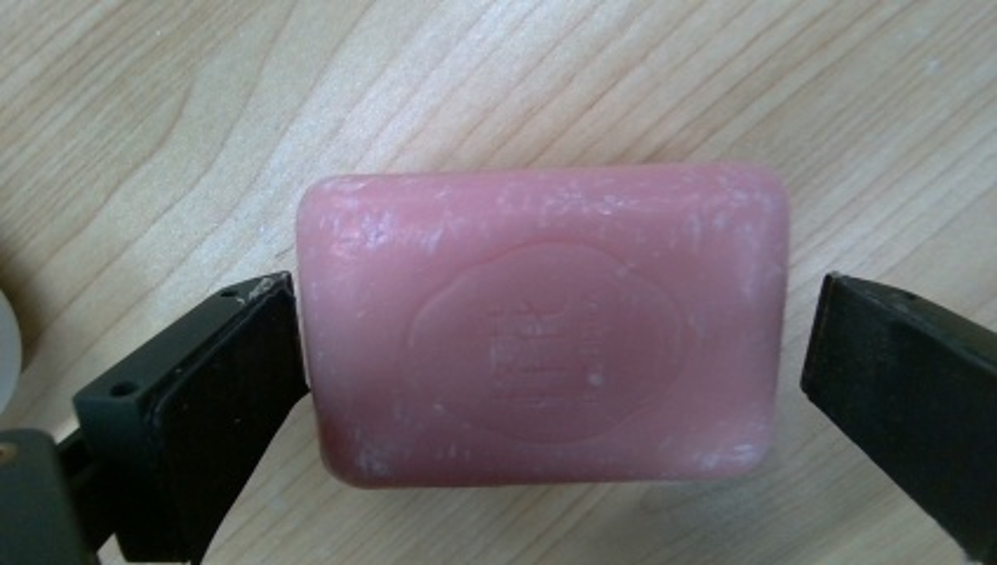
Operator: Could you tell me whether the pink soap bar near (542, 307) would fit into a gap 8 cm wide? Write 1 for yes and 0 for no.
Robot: 1
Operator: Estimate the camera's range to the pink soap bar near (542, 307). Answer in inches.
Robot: 2.7 in
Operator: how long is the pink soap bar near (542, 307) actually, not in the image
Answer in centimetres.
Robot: 6.6 cm
